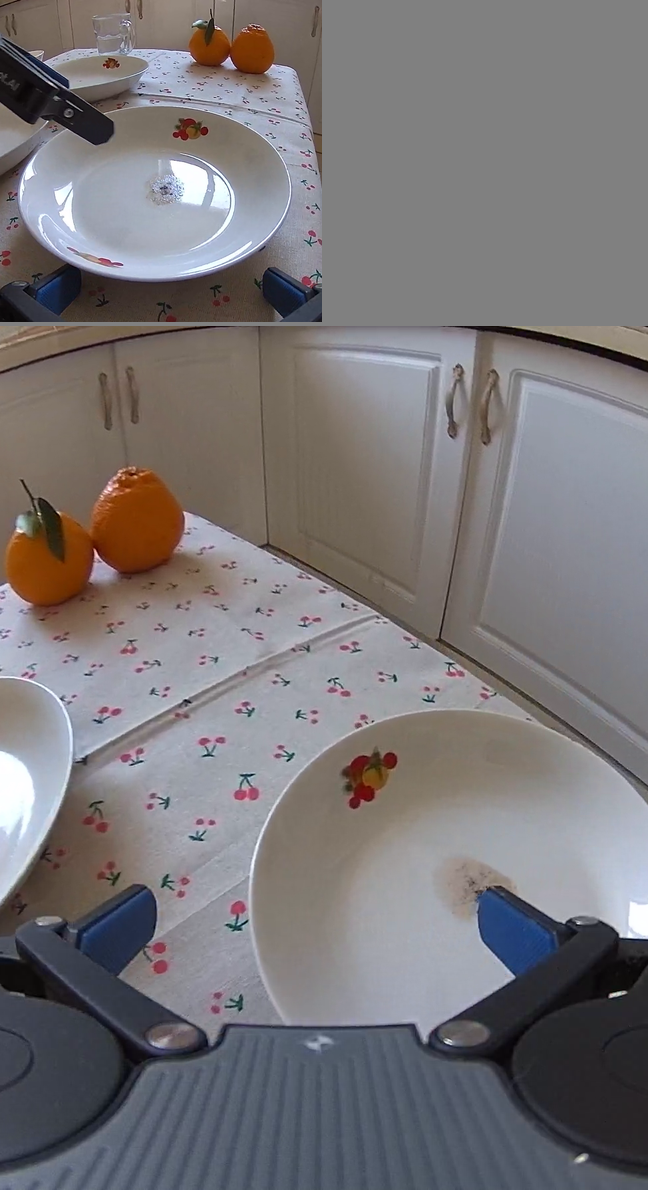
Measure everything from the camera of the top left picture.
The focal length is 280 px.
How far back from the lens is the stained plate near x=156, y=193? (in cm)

20

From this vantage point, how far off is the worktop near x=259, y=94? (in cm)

39

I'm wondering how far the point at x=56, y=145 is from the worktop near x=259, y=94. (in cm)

30

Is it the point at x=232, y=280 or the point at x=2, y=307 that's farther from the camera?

point at x=232, y=280

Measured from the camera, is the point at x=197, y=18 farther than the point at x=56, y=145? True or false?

True

